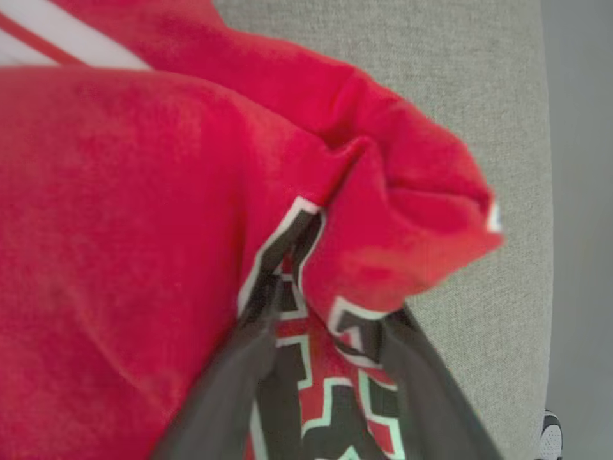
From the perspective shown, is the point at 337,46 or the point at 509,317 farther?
the point at 509,317

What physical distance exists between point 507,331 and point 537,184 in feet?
0.272

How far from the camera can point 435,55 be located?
144mm

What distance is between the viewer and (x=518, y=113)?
0.526 feet

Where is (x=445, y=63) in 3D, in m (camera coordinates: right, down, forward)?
(0.066, -0.079, 0.146)

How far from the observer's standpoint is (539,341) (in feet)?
0.577

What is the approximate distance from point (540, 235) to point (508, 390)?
0.293ft

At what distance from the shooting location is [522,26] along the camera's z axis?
0.159 m

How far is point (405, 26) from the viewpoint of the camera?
14.0 centimetres

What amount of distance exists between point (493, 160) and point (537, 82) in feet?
0.179

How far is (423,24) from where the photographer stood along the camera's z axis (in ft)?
0.466

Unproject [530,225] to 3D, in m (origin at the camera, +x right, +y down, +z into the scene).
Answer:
(0.124, -0.002, 0.168)

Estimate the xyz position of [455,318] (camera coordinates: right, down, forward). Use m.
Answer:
(0.075, 0.045, 0.156)

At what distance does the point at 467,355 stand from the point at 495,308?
0.029 m

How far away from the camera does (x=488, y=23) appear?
15.3cm

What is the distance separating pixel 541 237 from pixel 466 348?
0.254ft

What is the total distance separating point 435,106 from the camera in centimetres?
14.5

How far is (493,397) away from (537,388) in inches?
1.41

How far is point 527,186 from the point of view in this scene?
0.542 feet
